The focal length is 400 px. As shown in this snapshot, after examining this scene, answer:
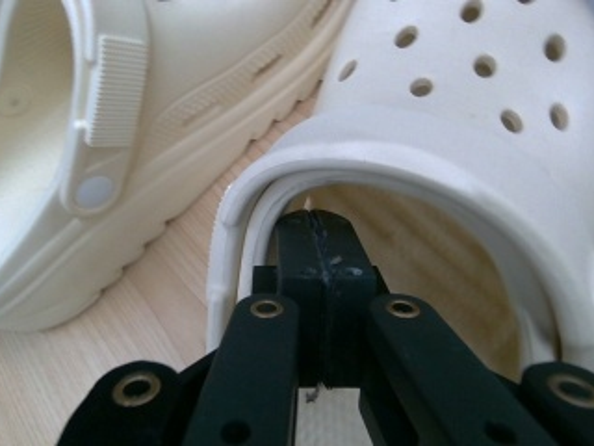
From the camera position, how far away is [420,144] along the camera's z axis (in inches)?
3.06

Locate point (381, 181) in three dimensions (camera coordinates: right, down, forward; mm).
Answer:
(17, -9, 84)

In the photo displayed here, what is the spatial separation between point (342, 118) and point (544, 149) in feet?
0.157

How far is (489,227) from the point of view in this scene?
7.8 centimetres

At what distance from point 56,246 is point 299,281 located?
127 millimetres

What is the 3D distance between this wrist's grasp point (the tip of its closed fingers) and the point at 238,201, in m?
0.027

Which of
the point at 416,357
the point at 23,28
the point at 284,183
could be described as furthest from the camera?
the point at 23,28

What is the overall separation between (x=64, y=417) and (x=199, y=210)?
0.115 metres

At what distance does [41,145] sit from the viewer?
0.195 m

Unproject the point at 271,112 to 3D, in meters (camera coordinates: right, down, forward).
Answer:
(-0.013, -0.055, 0.199)

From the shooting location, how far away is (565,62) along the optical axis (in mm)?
107

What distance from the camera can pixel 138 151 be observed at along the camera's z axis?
15.8cm

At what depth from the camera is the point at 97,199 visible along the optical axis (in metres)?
0.155

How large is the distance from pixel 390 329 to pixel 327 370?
21mm

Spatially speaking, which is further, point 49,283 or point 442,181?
point 49,283

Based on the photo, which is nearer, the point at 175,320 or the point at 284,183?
the point at 284,183

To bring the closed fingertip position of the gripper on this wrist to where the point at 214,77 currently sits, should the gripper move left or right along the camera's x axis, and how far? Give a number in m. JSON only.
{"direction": "left", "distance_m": 0.037}

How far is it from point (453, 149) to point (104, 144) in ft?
0.381

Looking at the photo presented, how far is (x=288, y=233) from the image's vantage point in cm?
9.7

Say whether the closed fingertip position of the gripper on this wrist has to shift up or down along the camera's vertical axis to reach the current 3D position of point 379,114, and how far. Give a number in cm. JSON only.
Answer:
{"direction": "up", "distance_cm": 2.9}

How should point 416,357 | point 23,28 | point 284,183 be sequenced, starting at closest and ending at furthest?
point 416,357, point 284,183, point 23,28

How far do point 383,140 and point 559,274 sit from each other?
0.041m

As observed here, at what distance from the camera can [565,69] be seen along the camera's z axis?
0.106m

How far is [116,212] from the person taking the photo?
0.553 feet

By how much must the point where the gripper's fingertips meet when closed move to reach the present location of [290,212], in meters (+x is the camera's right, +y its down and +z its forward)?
(-0.005, -0.009, 0.001)

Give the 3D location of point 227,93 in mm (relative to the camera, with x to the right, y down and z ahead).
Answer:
(-30, -56, 172)

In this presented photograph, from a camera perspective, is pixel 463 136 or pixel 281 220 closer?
pixel 463 136
